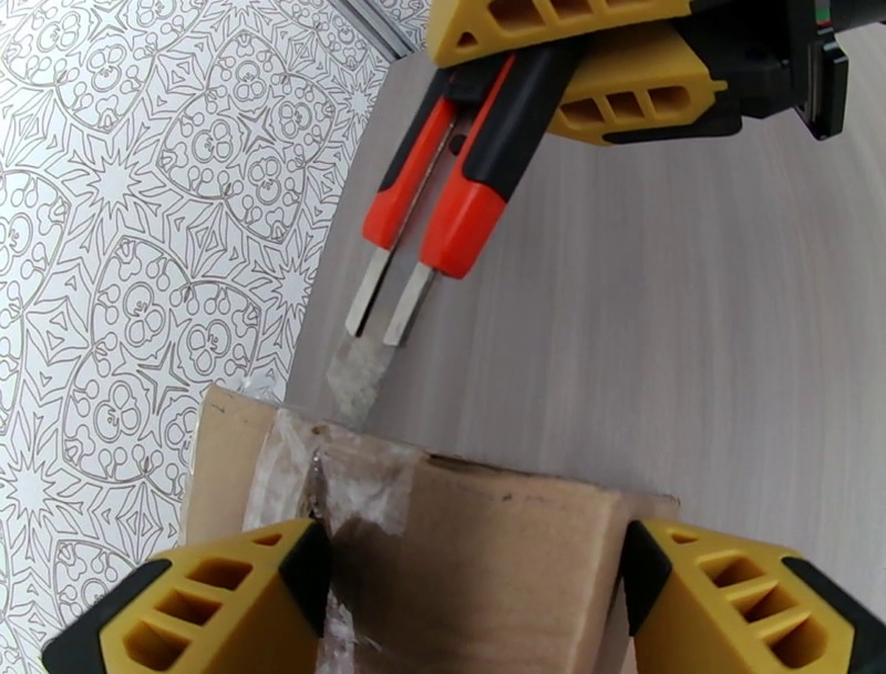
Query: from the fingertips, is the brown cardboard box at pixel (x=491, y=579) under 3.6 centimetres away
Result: Yep
